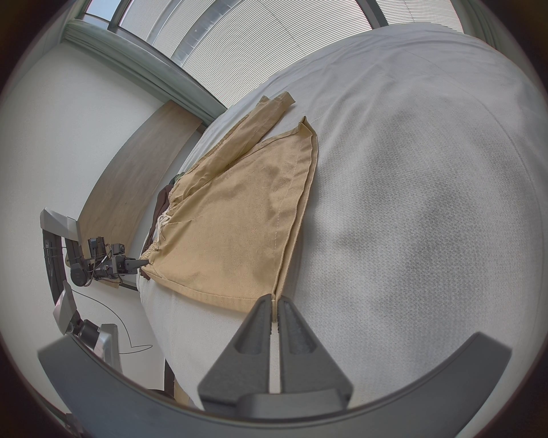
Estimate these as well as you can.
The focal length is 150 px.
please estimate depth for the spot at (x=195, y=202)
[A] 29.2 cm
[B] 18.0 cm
[A]
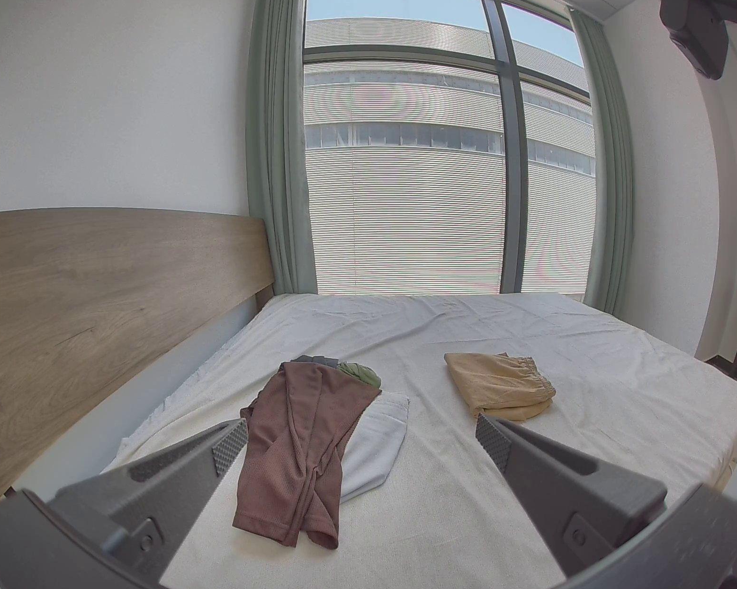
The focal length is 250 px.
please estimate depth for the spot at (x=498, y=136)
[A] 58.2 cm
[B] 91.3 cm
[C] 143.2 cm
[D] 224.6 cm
[C]
